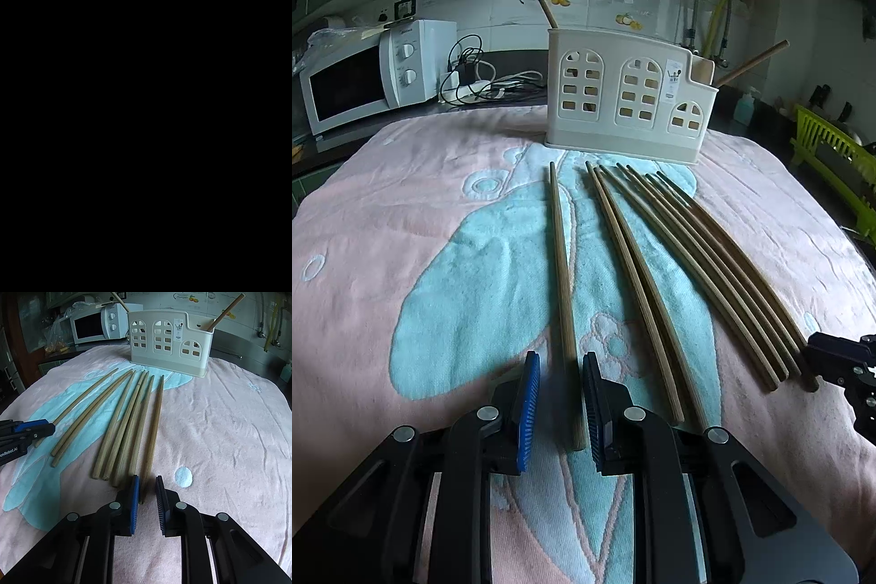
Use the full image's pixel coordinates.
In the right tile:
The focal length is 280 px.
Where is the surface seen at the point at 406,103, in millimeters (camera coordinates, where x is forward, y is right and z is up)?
(465, -431, 476)

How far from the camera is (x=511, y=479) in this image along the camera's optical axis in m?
0.09

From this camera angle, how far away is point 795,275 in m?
0.20

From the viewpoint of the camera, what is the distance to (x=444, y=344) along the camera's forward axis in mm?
125

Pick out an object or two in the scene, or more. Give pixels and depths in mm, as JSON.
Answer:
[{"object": "white holder", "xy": [627, 104], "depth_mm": 244}, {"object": "pink towel", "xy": [335, 279], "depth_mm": 136}, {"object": "lone chopstick", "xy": [562, 270], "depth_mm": 162}]

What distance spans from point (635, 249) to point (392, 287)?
157mm

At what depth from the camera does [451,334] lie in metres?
0.13

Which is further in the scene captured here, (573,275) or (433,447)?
(573,275)

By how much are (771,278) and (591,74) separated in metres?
0.26

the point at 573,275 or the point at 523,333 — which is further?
the point at 573,275

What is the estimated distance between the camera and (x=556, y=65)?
0.706ft

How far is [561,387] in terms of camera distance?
0.402 ft

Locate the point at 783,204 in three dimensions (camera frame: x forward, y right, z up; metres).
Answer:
(0.287, 0.269, 0.114)

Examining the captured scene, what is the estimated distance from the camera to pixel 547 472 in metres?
0.10

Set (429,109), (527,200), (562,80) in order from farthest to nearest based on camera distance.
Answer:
(429,109)
(562,80)
(527,200)

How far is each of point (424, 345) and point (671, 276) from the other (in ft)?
0.49

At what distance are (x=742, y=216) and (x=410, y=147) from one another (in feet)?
1.32

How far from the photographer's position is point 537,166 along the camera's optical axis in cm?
24.7
